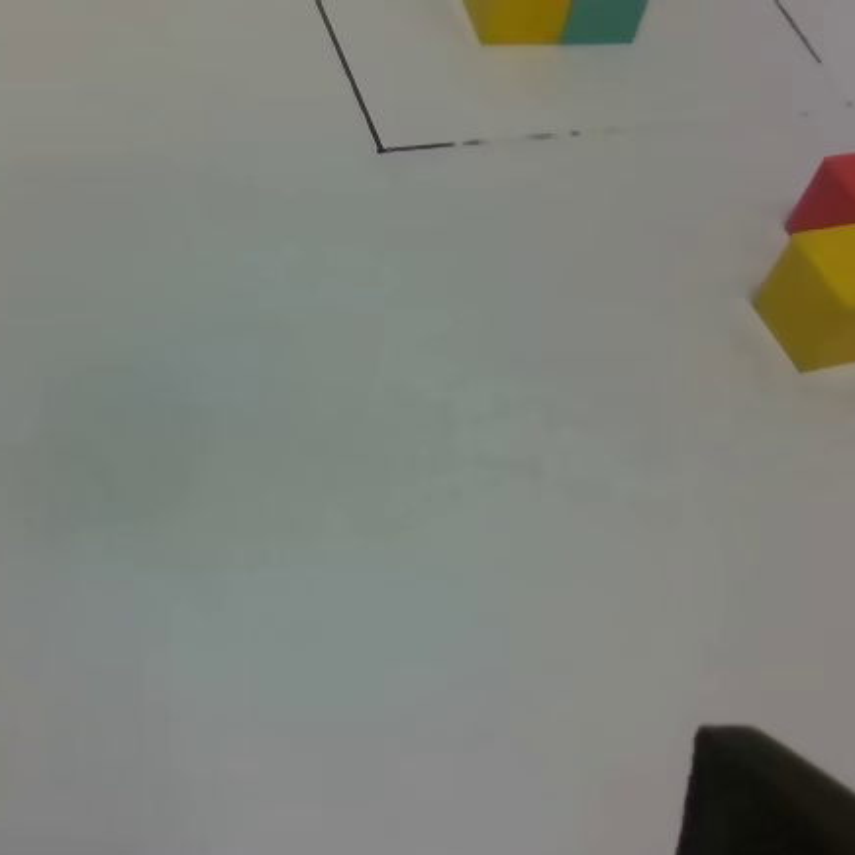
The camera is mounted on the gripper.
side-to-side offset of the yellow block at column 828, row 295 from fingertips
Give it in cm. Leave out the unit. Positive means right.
+20
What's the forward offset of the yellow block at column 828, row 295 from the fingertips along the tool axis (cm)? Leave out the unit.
32
